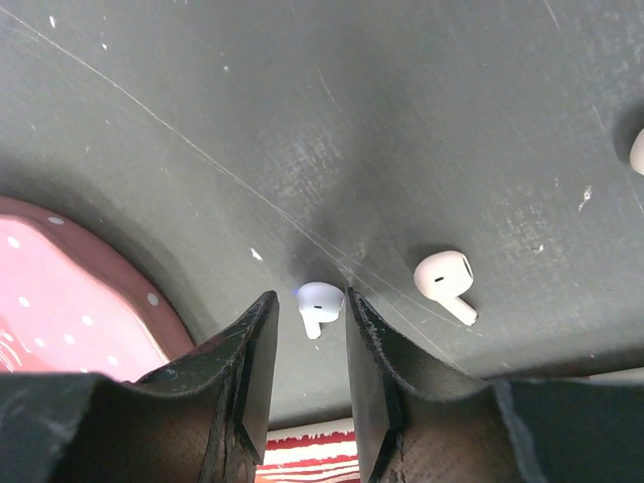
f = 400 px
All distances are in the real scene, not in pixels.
the spot at [323, 110] to the spot at [613, 433] straight line ... 107 mm
the spot at [113, 349] to the spot at [494, 299] straight line ... 196 mm
the spot at [622, 369] to the spot at [270, 66] straight line ... 153 mm
